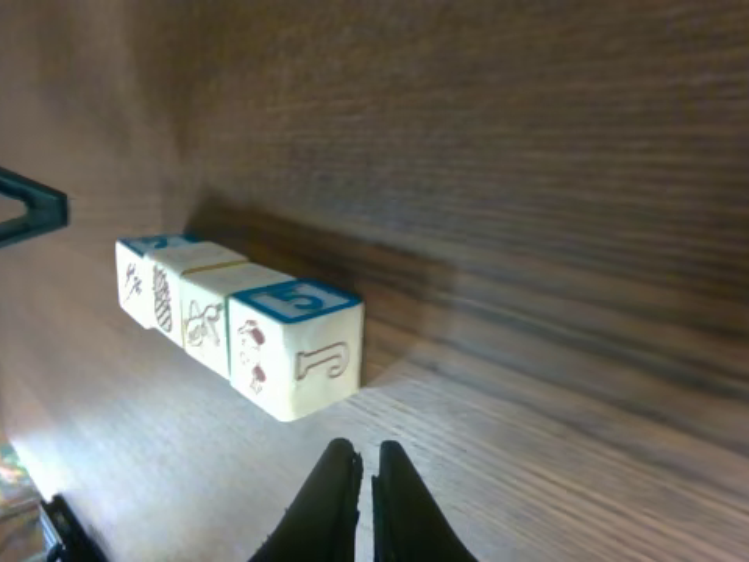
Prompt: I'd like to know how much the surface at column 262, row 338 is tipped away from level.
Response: 1 degree

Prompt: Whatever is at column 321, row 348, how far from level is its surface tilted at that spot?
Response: 90 degrees

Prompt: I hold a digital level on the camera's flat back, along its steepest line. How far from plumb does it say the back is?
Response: 45 degrees

